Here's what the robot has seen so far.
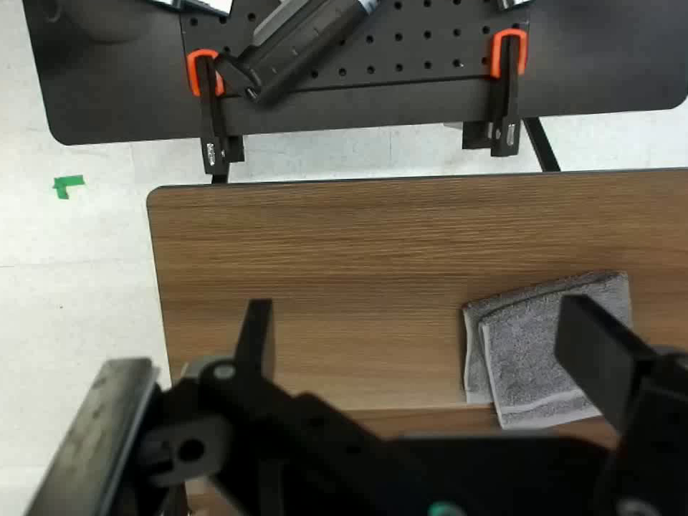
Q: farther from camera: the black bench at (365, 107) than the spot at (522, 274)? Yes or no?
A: No.
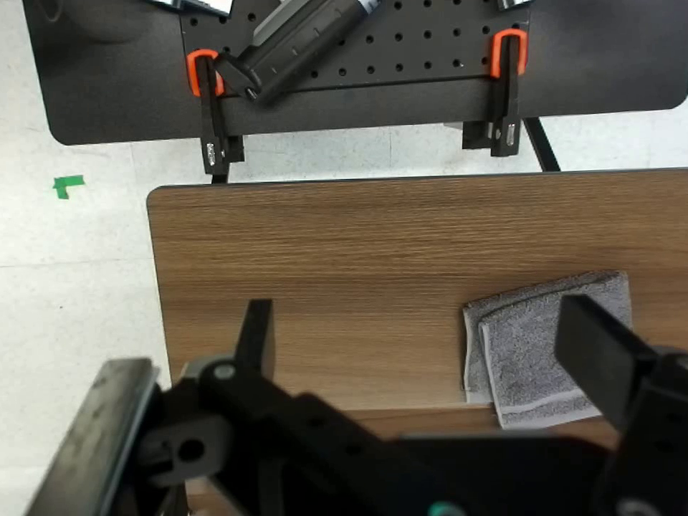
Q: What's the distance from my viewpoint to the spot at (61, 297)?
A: It's about 126.4 cm away.
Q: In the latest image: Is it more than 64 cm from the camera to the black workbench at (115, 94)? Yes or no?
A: No.
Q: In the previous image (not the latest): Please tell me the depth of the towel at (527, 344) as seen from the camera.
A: 60.3 cm or so.
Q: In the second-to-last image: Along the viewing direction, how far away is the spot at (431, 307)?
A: 61.4 cm.
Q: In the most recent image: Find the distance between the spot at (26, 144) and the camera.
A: Depth: 114.4 cm.
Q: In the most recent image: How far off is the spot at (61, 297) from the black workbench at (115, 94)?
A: roughly 96.2 cm
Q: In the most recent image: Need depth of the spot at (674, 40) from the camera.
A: Somewhere near 47.0 cm.
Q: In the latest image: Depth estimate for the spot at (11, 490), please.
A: Its depth is about 145.0 cm.
